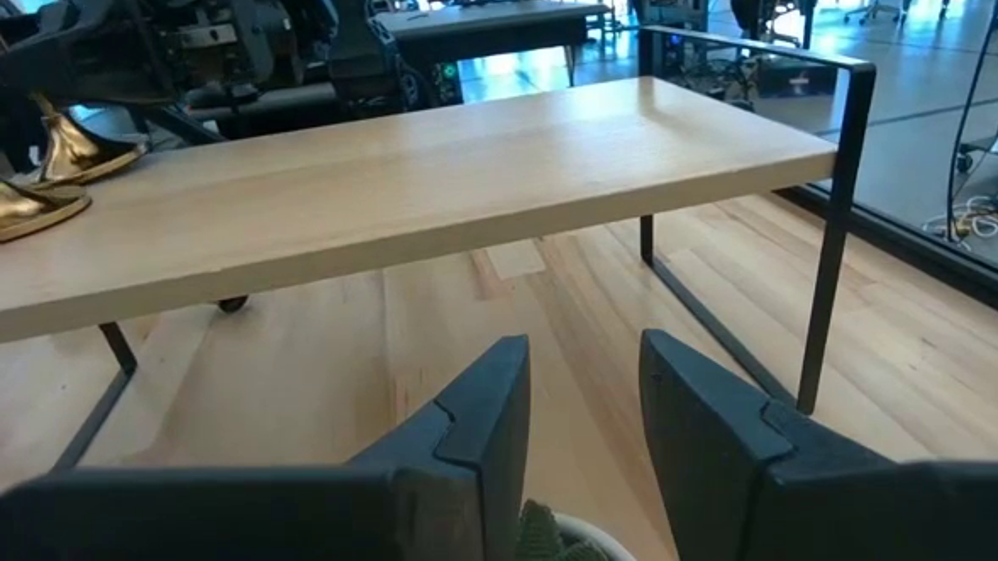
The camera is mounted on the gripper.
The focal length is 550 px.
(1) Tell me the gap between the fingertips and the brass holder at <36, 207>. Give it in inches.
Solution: 10.3 in.
